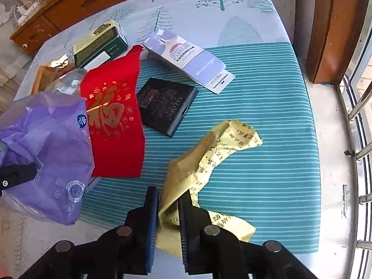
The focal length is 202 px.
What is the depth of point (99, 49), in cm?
27.7
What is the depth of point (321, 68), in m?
0.431
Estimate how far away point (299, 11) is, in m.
0.413
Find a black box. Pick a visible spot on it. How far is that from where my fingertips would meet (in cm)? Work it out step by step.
Where the fingertips would meet: pixel (170, 193), depth ≈ 12.9 cm
Black box: pixel (167, 106), depth ≈ 21.2 cm
Forward = object depth - fingertip depth = 21.2 - 12.9 = 8.3 cm
Right of the fingertips ≈ -0.2 cm
Down from the fingertips ≈ -7.1 cm
Total distance = sqrt(forward^2 + right^2 + down^2) = sqrt(8.3^2 + (-0.2)^2 + (-7.1)^2) = 10.9 cm
